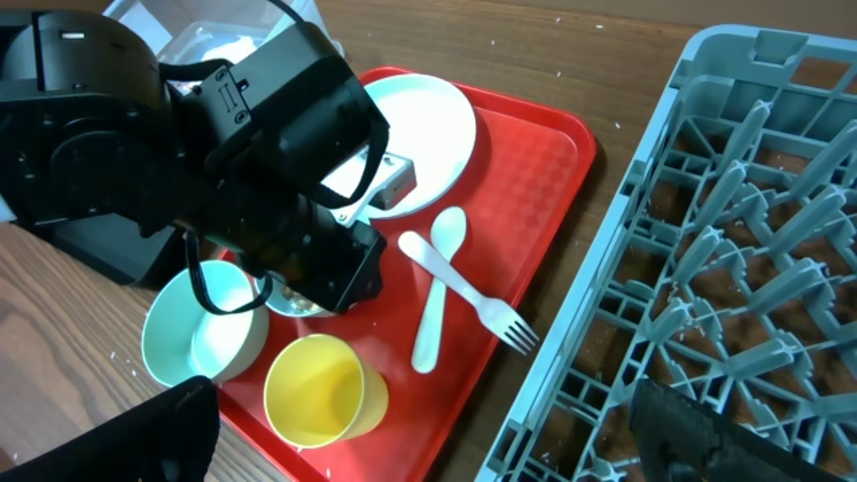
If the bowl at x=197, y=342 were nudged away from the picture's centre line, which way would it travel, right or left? left
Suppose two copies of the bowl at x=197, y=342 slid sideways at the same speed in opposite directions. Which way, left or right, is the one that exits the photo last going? right
